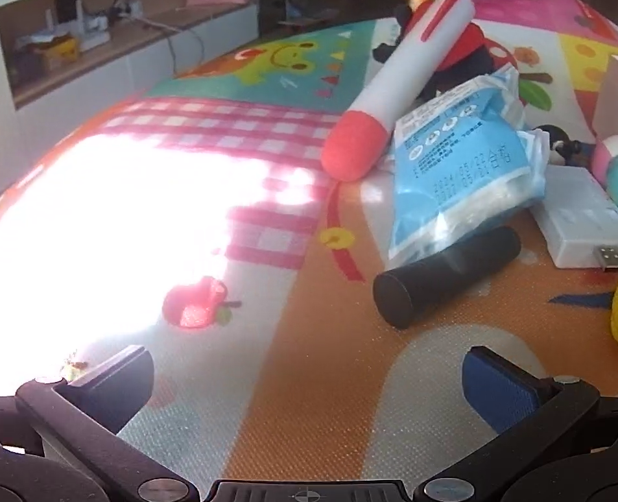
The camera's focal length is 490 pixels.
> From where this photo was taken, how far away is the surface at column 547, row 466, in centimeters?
About 6.3 cm
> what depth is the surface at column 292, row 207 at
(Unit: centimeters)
About 25.5 cm
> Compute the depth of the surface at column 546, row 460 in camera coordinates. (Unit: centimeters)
About 7.1 cm
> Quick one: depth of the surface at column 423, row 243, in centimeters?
About 20.0 cm
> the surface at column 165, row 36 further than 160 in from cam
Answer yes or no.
No
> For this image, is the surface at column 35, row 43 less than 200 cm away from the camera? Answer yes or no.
Yes
